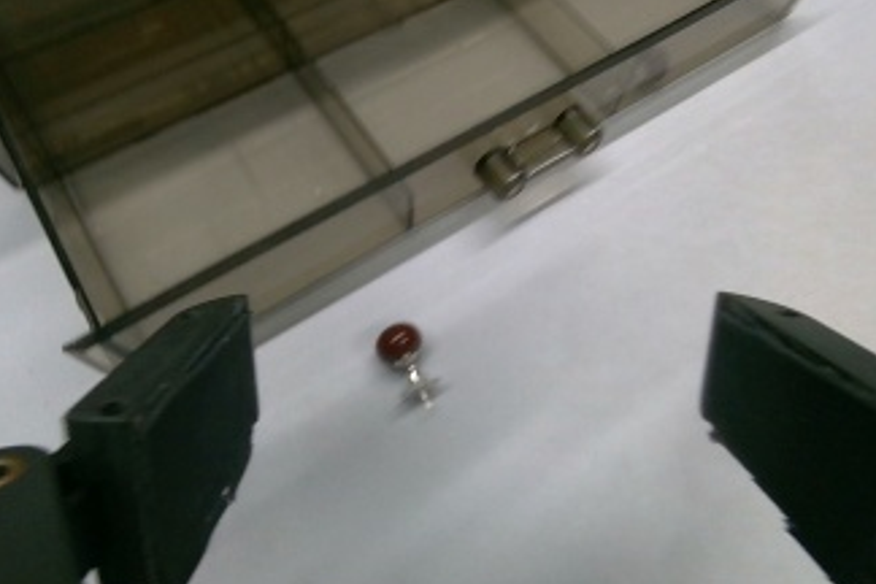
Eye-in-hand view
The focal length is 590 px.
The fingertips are 3 cm off the tabletop.
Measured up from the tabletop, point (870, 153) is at 0 cm.
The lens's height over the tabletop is 14 cm.
